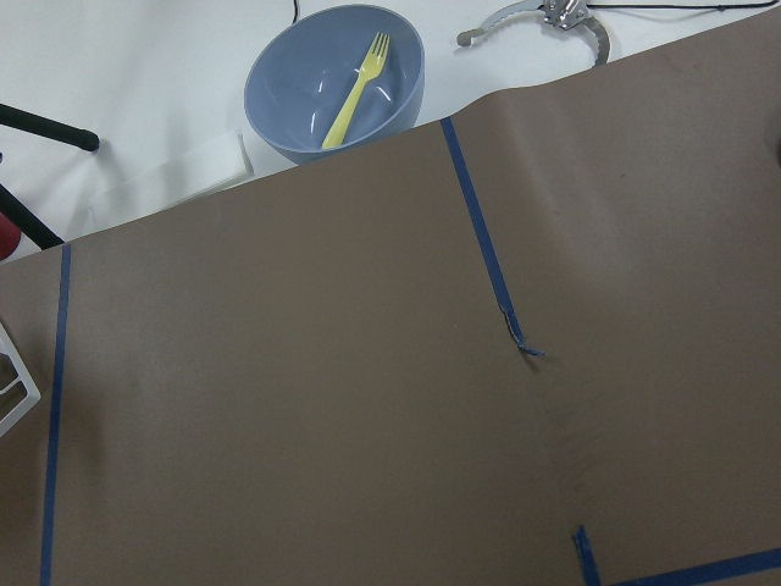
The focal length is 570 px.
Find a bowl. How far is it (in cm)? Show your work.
Pixel: (302, 76)
Edge pixels: (245, 110), (422, 50)
Apparent size = √((422 − 245)² + (110 − 50)²) = 187 px
True size ≈ 19.3 cm
Distance from the camera = focal length × true size / apparent size = 570 × 19.3 / 187 = 58.8 cm
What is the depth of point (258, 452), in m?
0.439
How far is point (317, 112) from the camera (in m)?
0.651
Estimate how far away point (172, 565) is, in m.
0.420
